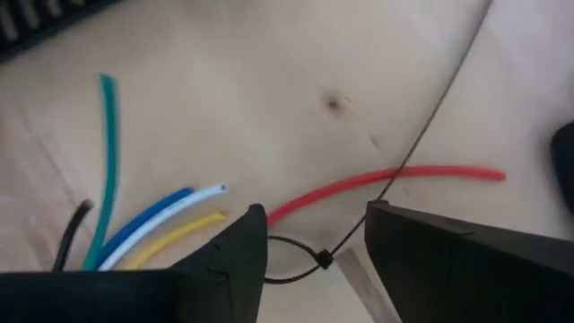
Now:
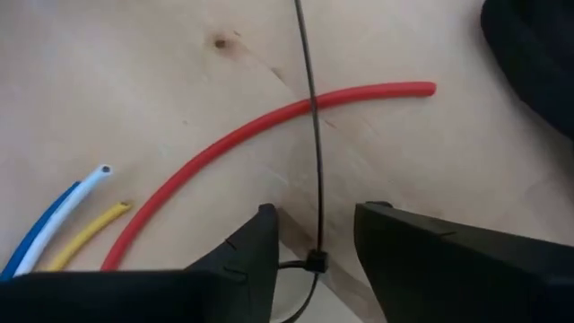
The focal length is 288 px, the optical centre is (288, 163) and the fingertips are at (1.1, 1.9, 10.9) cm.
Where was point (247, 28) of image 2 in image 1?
[356, 99]
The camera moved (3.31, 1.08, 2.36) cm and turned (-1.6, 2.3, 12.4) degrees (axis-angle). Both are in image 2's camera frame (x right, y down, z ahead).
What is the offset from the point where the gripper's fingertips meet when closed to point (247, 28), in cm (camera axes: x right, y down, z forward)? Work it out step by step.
In image 1: (356, 99)
Lens distortion: small
Corrected for the turn = (356, 99) rotated by (1.6, -2.3, -12.4) degrees = (328, 79)
Shift in x = 328 − 247 = 81 px
Pixels from centre = 328 − 288 = 40 px
Depth = (focal length × move right − pixels from centre × move ahead) / shift = (288 × 3.31 − 40 × 2.36) / 81 = (953.28 − 94.4) / 81 = 858.88 / 81 = 10.6 cm
Right of the camera = (x − centre x) × depth / focal length = (247 − 288) × 10.6 / 288 = -1.5 cm
Down from the camera = (y − centre y) × depth / focal length = (28 − 163) × 10.6 / 288 = -5.0 cm
From the fingertips = (right, down, depth) − fingertips = (-1.5, -5.0, 10.6) − (1.1, 1.9, 10.9) = (-2.6, -6.9, -0.3) cm
Between the fingers? no
